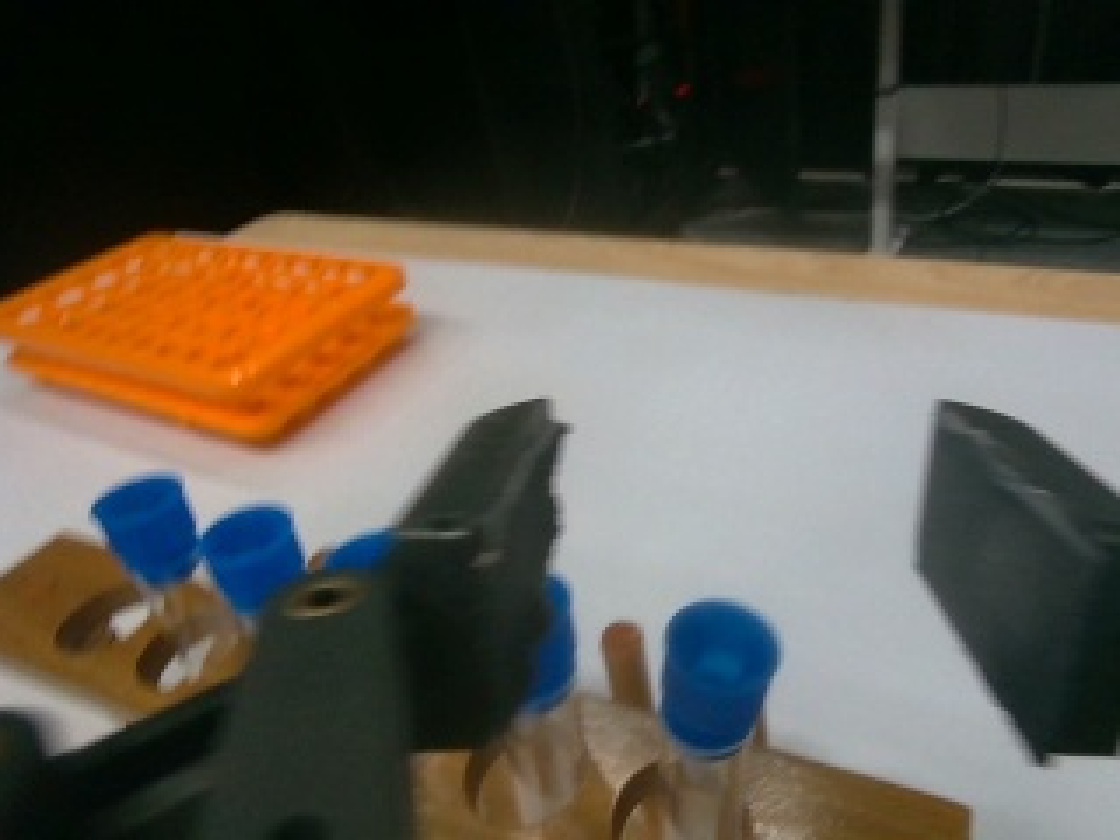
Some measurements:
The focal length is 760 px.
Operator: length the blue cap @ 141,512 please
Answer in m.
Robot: 0.022 metres
